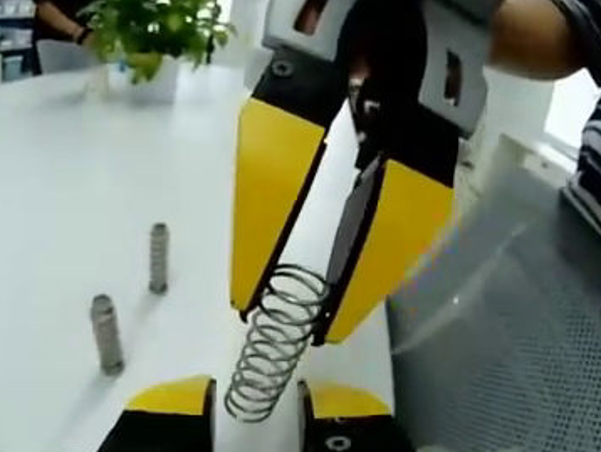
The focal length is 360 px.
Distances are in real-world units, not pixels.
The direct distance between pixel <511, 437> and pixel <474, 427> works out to 3 cm.
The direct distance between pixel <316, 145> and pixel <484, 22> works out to 10 cm.
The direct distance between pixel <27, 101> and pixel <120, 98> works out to 26 cm.
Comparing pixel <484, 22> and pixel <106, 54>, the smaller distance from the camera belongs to pixel <484, 22>.
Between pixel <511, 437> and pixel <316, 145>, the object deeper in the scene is pixel <511, 437>.
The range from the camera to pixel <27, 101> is 68 cm.
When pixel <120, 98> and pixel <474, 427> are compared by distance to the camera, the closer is pixel <474, 427>.
